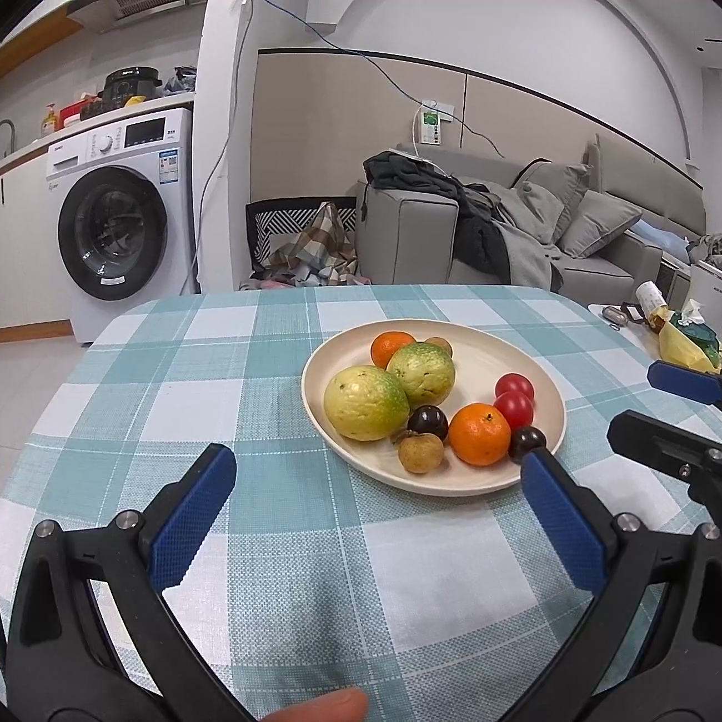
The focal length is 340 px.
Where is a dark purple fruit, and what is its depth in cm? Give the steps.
Position in the image: (428, 420)
Endpoints: (411, 415), (448, 426)
Apparent size = sqrt((448 - 411)^2 + (426 - 415)^2) = 39 px
Physical size: about 2.5 cm
Distance = focal length * physical size / apparent size = 340 * 2.5 / 39 = 21.8 cm
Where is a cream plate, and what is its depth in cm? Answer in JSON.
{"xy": [484, 357], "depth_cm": 30.9}
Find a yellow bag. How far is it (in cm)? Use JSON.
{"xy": [668, 339], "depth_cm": 49.5}
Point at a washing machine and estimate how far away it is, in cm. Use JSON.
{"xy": [119, 184], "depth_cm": 76.7}
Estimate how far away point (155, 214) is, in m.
0.850
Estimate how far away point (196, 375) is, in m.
0.269
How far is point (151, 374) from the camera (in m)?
0.262
